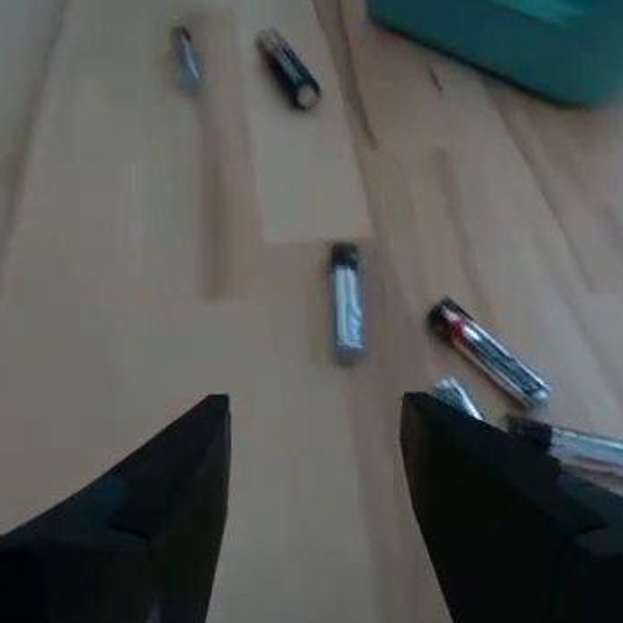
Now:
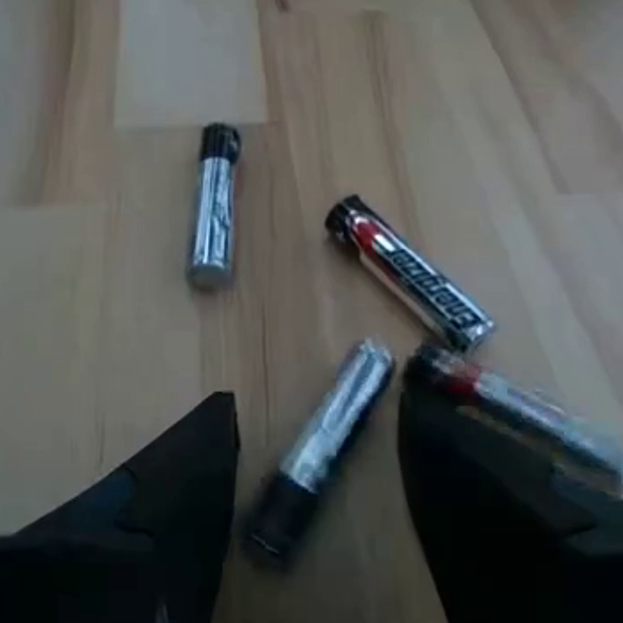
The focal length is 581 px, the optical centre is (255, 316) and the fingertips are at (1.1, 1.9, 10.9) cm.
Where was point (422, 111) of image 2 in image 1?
[485, 228]
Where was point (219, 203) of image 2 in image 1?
[352, 303]
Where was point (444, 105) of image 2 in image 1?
[500, 224]
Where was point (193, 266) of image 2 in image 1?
[338, 347]
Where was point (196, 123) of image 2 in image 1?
[322, 239]
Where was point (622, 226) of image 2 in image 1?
out of view
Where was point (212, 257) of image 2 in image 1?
[353, 341]
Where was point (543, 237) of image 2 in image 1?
[581, 325]
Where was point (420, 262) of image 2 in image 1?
[499, 347]
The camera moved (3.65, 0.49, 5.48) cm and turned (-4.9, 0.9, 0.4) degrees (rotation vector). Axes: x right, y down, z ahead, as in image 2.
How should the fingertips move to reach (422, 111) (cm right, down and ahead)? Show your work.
In image 1: (485, 228)
Lens distortion: small
Without the rotation = (485, 228) rotated by (4.9, -0.9, -0.4) degrees = (477, 175)
Shift in y = 175 - 111 = 64 px
Pixels from centre = 175 - 316 = -141 px
Depth = (focal length * move down - pixels from centre * move ahead) / shift = (581 * 0.49 - (-141) * 5.48) / 64 = (284.69 - (-772.68)) / 64 = 1057.37 / 64 = 16.5 cm
Right of the camera = (x - centre x) * depth / focal length = (422 - 255) * 16.5 / 581 = 4.7 cm
Down from the camera = (y - centre y) * depth / focal length = (111 - 316) * 16.5 / 581 = -5.8 cm
From the fingertips = (right, down, depth) - fingertips = (4.7, -5.8, 16.5) - (1.1, 1.9, 10.9) = (3.6, -7.7, 5.6) cm
Between the fingers? no
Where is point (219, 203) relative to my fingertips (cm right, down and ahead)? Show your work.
In image 1: (352, 303)
Lens distortion: small
Without the rotation = (352, 303) rotated by (4.9, -0.9, -0.4) degrees = (343, 253)
Shift in x = 343 - 219 = 124 px
Pixels from centre = 343 - 255 = 88 px
Depth = (focal length * move right - pixels from centre * move ahead) / shift = (581 * 3.65 - 88 * 5.48) / 124 = (2120.65 - 482.24) / 124 = 1638.41 / 124 = 13.2 cm
Right of the camera = (x - centre x) * depth / focal length = (219 - 255) * 13.2 / 581 = -0.8 cm
Down from the camera = (y - centre y) * depth / focal length = (203 - 316) * 13.2 / 581 = -2.6 cm
From the fingertips = (right, down, depth) - fingertips = (-0.8, -2.6, 13.2) - (1.1, 1.9, 10.9) = (-1.9, -4.5, 2.3) cm
Between the fingers? no
